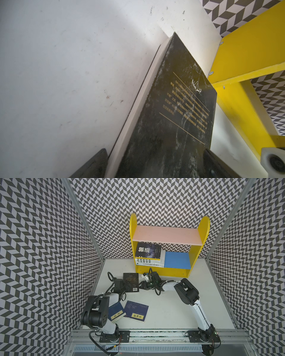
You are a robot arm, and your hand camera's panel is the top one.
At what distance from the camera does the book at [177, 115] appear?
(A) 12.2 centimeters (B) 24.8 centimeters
A
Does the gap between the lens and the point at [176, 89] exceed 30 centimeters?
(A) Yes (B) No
B
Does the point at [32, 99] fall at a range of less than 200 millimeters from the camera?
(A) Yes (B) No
A
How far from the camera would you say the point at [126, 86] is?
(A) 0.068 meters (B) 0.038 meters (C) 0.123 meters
C
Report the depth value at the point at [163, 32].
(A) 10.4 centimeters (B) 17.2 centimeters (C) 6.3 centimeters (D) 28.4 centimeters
B
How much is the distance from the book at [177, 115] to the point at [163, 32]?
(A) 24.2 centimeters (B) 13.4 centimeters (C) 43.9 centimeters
B
